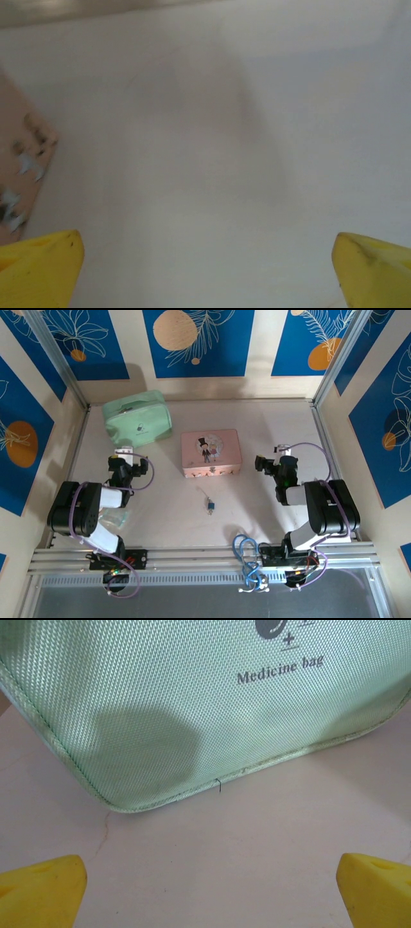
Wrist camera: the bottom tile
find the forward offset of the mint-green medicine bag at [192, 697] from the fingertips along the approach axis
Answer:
Looks like 5.9 cm.
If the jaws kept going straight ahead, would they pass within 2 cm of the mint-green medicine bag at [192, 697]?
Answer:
No
